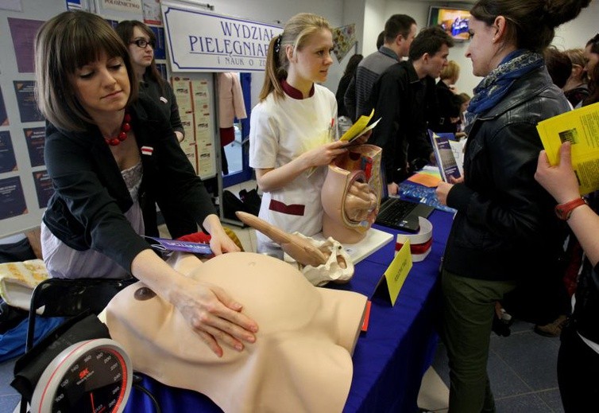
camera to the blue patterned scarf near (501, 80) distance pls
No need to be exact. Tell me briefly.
Close to 1.3m.
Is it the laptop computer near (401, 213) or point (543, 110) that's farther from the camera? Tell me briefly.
Farther: the laptop computer near (401, 213)
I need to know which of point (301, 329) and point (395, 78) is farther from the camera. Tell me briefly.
point (395, 78)
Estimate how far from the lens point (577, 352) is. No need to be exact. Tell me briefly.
I'd estimate 1.2m.
